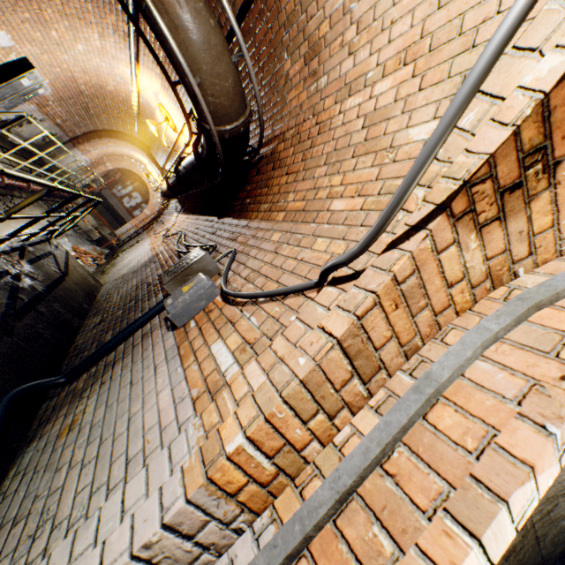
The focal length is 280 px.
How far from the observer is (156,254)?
18.5 feet

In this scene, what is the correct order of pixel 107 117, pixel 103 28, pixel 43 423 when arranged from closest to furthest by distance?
pixel 43 423, pixel 103 28, pixel 107 117

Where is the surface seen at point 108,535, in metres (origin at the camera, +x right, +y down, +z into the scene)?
(-0.54, 0.79, 0.88)

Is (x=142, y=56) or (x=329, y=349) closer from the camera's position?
(x=329, y=349)

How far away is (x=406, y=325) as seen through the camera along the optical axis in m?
0.99

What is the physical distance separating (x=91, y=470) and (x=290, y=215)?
1.93 meters

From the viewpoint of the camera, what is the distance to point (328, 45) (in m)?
2.15

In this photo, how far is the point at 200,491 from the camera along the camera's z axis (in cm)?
77

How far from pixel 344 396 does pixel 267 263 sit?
1222 mm

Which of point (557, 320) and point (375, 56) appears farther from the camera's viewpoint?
point (375, 56)

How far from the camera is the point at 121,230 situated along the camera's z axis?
61.4ft

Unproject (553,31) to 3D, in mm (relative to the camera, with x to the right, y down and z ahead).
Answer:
(851, -787, 885)

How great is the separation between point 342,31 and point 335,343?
2285 mm

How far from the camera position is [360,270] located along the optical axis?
1119 mm

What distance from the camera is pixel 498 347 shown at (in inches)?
36.9

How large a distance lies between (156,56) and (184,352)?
7.84ft

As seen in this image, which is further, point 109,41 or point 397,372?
point 109,41

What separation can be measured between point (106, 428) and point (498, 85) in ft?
7.86

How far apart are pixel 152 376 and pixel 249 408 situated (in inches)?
45.8

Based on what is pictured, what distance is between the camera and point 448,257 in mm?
972

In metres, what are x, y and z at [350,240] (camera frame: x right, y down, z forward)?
(0.35, -0.22, 1.47)

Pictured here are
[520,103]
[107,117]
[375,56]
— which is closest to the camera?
[520,103]

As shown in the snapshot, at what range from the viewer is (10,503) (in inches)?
59.5
